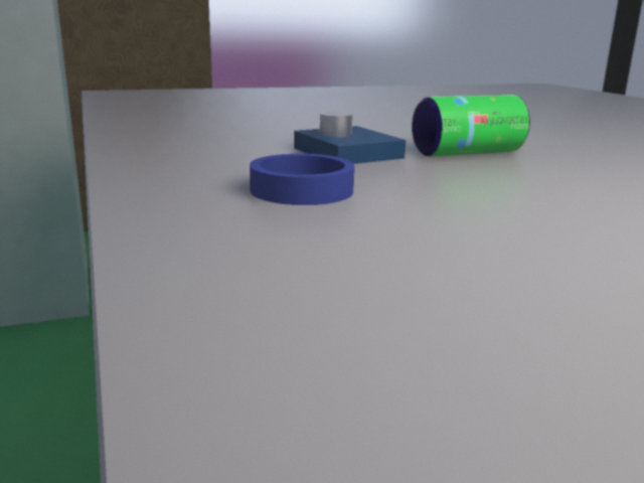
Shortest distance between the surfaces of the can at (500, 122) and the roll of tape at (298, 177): 15 centimetres
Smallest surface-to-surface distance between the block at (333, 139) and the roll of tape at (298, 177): 6 centimetres
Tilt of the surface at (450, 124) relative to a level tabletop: 76 deg
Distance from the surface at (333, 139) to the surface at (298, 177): 19 centimetres
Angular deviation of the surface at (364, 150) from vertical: 0 deg
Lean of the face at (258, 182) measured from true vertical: 0 deg
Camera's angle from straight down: 70 deg
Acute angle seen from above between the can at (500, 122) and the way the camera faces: 70 deg
